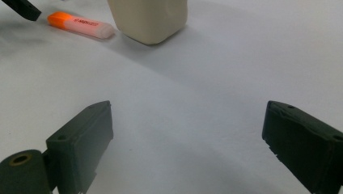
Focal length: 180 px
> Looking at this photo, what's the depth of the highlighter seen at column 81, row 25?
0.247 m
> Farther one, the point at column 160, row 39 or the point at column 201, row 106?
the point at column 160, row 39
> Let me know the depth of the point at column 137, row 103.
0.170 m
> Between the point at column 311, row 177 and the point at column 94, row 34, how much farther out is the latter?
0.177 m
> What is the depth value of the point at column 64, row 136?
0.062 m
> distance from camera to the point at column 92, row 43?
0.239 m
